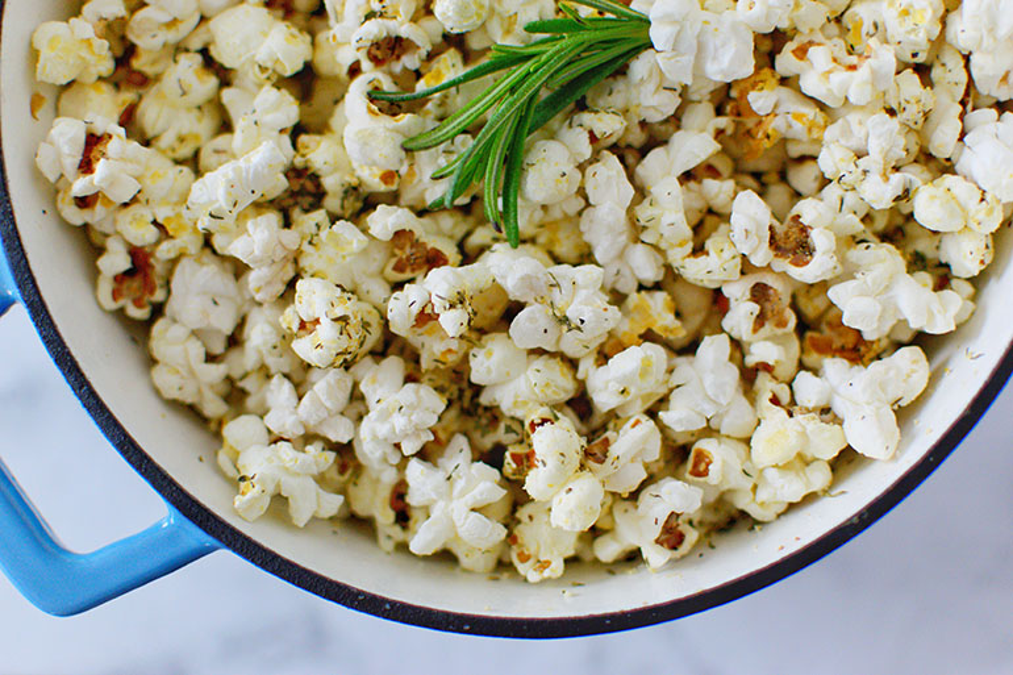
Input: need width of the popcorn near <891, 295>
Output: 0.02 m
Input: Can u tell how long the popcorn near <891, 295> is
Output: 0.03 m
